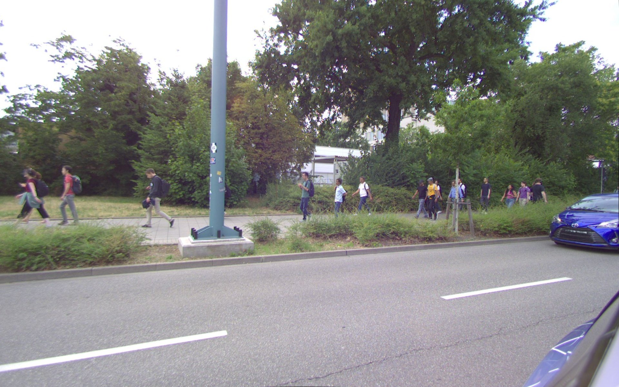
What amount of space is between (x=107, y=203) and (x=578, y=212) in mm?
19004

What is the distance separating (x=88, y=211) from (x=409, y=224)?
38.7 ft

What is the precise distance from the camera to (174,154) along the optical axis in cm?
1602

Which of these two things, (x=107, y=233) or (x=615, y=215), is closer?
(x=107, y=233)

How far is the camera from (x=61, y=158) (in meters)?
20.9

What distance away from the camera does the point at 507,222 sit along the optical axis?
9930 mm

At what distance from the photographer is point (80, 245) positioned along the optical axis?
583 centimetres

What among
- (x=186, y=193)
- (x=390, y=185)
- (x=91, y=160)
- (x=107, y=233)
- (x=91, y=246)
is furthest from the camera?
(x=91, y=160)

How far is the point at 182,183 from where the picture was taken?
16.9 metres

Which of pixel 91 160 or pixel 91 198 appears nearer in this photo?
pixel 91 198

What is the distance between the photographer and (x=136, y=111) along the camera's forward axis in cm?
2032

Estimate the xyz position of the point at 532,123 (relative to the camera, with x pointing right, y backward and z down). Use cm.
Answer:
(1582, -2234, -448)

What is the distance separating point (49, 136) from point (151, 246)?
1785 cm

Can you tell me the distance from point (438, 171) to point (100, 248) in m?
16.3

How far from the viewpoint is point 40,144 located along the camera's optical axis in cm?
1920

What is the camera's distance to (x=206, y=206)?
15635 mm

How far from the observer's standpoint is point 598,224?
809cm

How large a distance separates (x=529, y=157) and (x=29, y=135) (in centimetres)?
3213

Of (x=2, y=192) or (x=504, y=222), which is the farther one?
(x=2, y=192)

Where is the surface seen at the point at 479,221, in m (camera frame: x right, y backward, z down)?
(5.55, -10.20, 0.96)

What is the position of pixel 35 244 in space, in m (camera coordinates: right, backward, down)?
(-4.57, -5.43, 0.89)

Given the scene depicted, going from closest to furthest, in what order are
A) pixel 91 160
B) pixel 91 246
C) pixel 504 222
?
pixel 91 246 → pixel 504 222 → pixel 91 160

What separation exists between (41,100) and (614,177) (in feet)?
133
